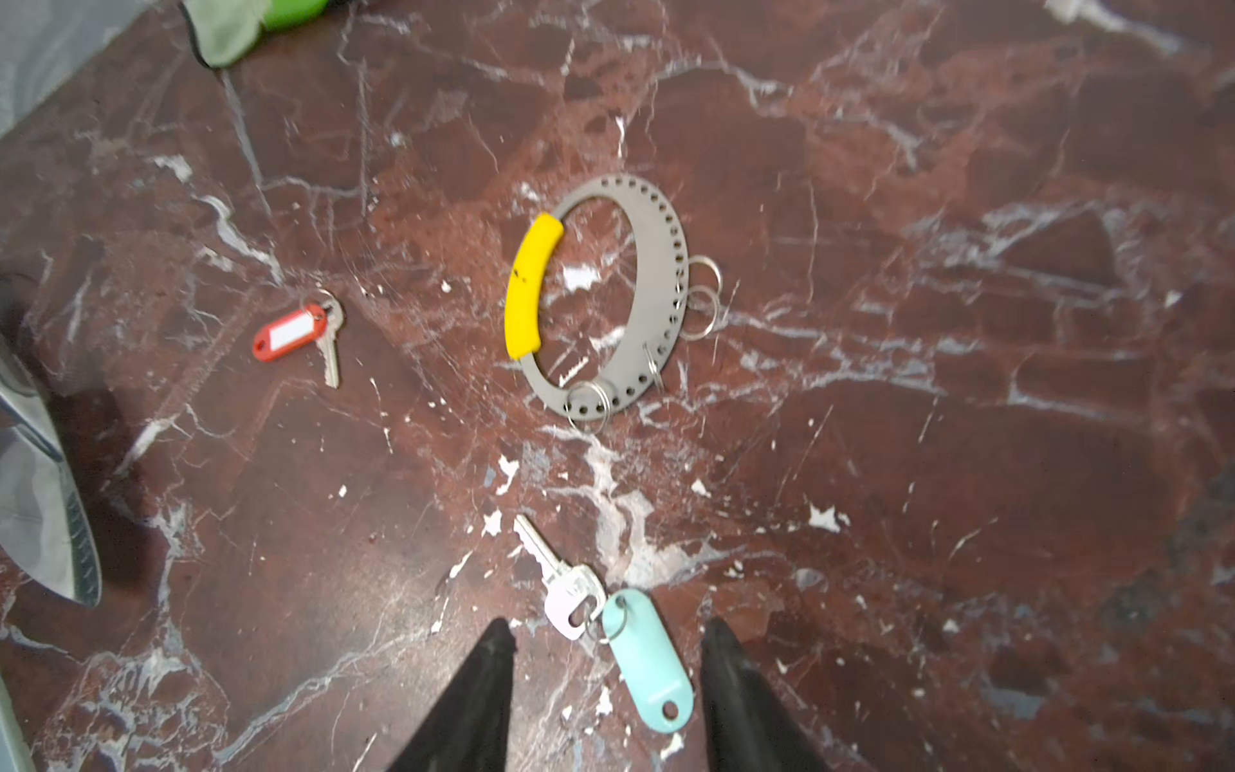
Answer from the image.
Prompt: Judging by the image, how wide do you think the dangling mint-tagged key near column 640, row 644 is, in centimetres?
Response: Roughly 2.3 cm.

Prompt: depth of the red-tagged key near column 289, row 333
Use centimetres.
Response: Roughly 25.4 cm.

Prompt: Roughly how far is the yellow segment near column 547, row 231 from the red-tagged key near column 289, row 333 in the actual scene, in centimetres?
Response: Roughly 16.1 cm.

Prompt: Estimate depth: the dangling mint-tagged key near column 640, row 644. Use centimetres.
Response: Roughly 17.2 cm.

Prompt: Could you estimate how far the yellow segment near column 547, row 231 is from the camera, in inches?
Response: Roughly 9.5 in.

